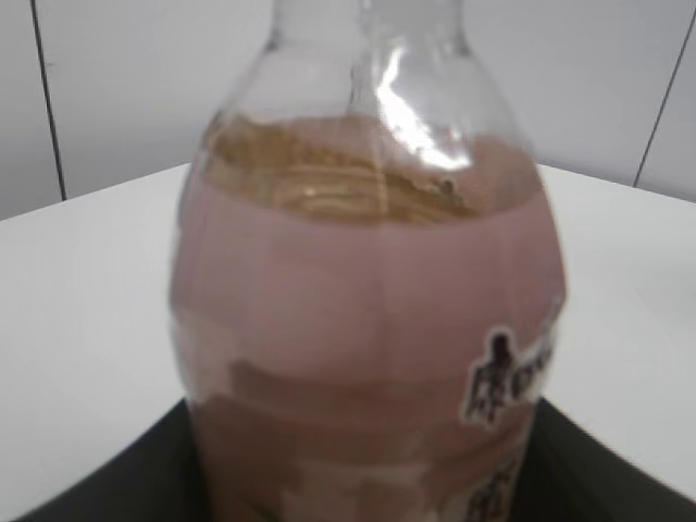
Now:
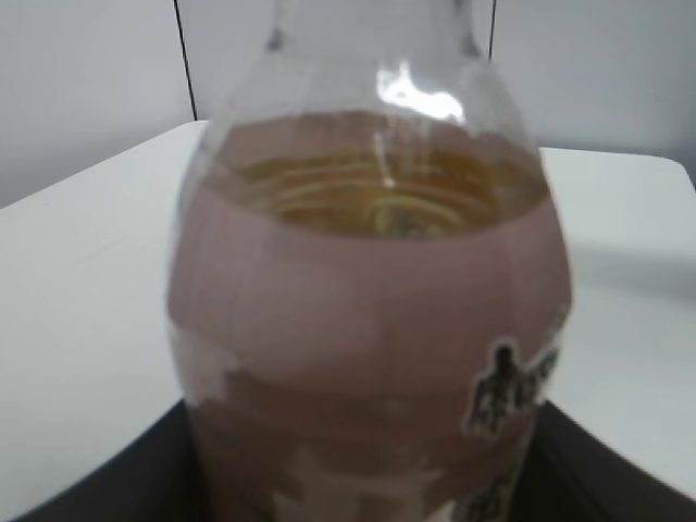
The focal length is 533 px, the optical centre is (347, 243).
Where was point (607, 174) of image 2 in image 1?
out of view
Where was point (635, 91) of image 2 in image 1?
out of view
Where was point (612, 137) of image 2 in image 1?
out of view
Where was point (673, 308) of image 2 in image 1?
out of view
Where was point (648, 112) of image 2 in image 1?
out of view
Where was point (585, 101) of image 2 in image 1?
out of view
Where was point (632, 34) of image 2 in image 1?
out of view
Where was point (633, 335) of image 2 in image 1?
out of view
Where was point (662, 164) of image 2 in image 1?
out of view
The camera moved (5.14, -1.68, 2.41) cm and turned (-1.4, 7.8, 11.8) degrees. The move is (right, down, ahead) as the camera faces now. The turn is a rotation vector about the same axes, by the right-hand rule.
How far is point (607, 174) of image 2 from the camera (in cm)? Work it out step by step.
Same point in image 1: out of view, so can't triangulate
Depth by eye ≈ 44.1 cm
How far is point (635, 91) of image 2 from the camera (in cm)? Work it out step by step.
Same point in image 1: out of view, so can't triangulate
Depth by eye ≈ 46.8 cm
